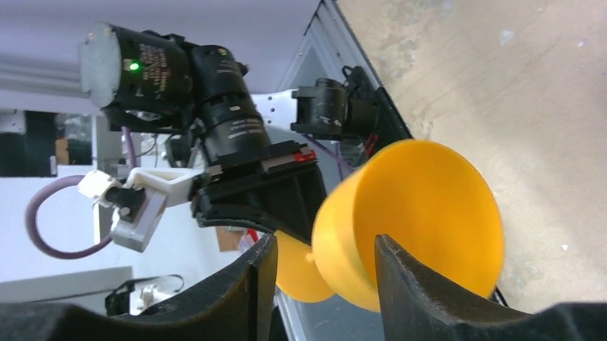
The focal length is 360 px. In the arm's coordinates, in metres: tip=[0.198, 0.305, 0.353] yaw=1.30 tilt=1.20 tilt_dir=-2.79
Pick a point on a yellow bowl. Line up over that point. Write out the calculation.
Yellow bowl: pixel (418, 212)
Spot straight below the gripper: (434, 228)
Gap right in the image ≈ -0.005 m
Gap up in the image ≈ 0.008 m
Image right, in the arm's axes = (cos(yaw), sin(yaw)) = (cos(1.30), sin(1.30)) = (0.267, 0.964)
Image up, in the arm's axes = (-sin(yaw), cos(yaw)) = (-0.964, 0.267)
Move = gap right · image right + gap up · image up = -0.005 · (0.267, 0.964) + 0.008 · (-0.964, 0.267) = (-0.009, -0.003) m
Target = tip + move = (0.198, 0.305) + (-0.009, -0.003) = (0.189, 0.302) m
Distance to move = √((-0.009)² + (-0.003)²) = 0.009 m
Lined up to begin with (within 0.02 m)? 0.009 < 0.02, so yes
